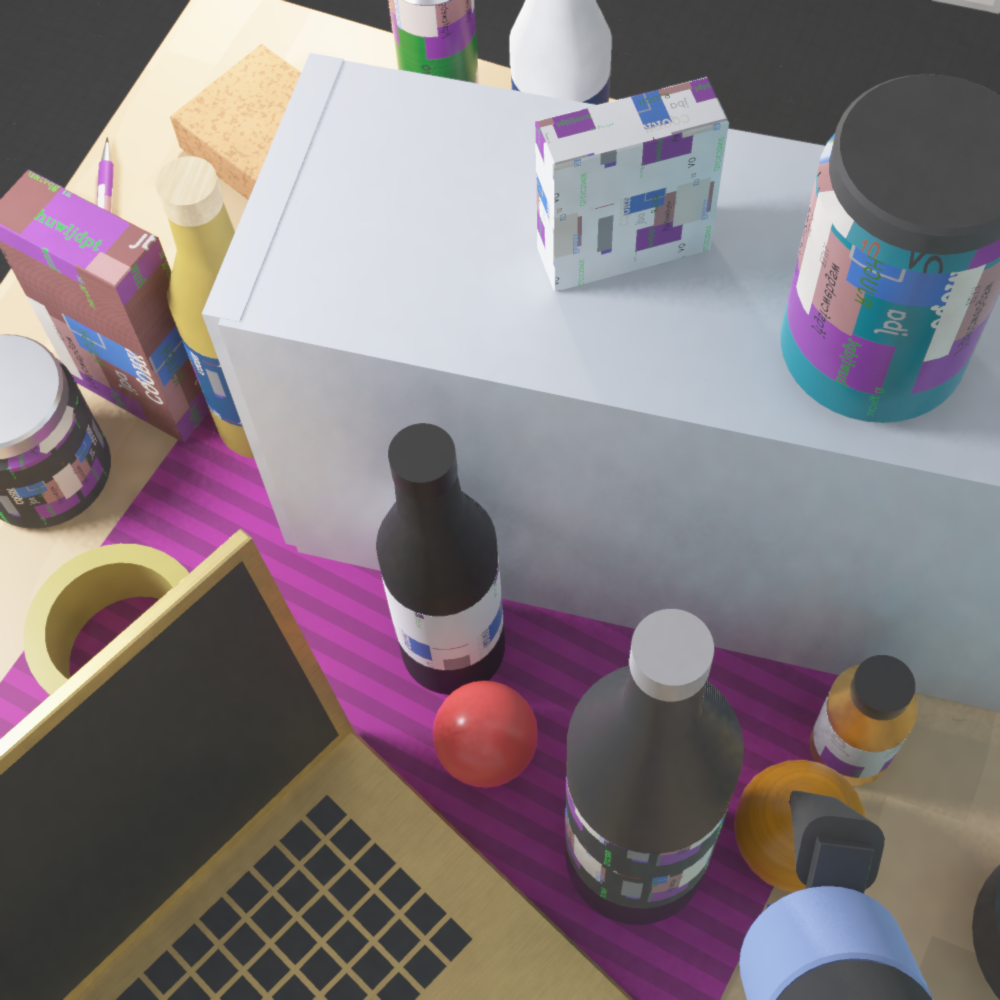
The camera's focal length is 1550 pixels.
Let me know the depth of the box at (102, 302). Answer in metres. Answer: 0.837 metres
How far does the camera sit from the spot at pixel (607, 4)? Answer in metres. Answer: 1.951 metres
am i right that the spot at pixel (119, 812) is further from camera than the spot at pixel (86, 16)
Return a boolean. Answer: False
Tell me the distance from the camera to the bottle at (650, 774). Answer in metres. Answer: 0.628 metres
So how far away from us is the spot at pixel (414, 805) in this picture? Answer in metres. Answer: 0.838 metres
